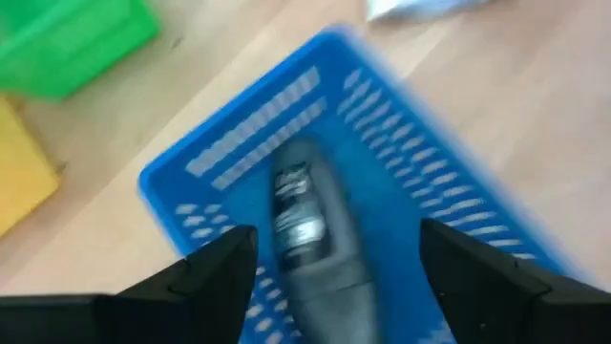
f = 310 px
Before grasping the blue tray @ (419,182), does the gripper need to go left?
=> Nope
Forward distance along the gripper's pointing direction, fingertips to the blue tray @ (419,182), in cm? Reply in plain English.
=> I'd say 5.0 cm.
